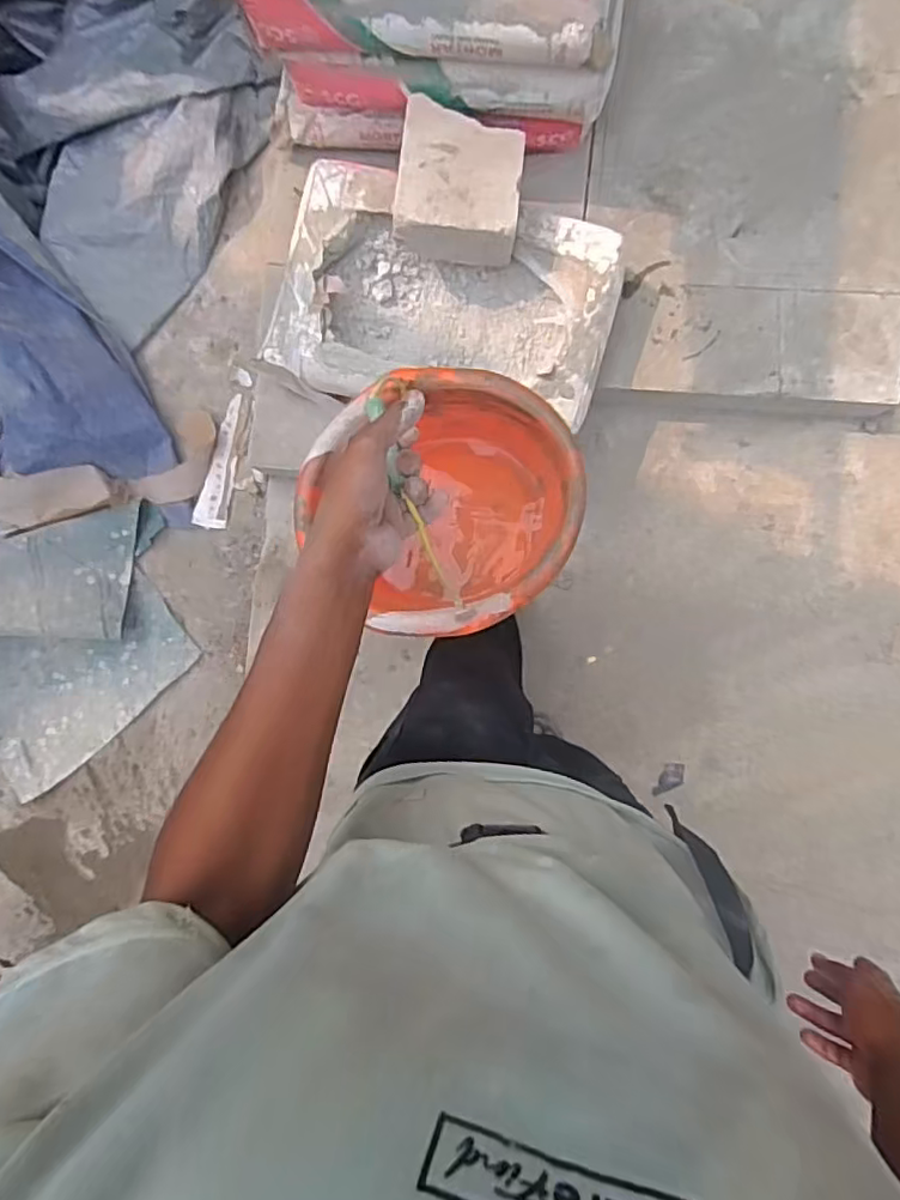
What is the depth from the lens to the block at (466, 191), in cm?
114.4
